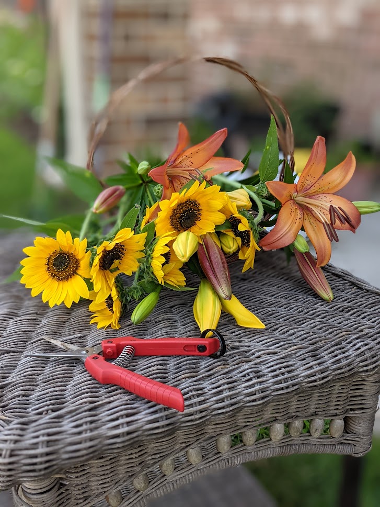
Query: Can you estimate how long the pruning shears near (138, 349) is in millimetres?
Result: 182
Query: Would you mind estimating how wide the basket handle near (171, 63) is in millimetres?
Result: 208
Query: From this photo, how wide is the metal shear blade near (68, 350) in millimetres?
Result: 13
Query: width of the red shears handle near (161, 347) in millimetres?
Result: 16
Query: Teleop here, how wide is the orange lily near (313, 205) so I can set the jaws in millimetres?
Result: 117
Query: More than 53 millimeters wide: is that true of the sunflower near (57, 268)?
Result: Yes.
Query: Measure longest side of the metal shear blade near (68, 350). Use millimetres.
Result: 69
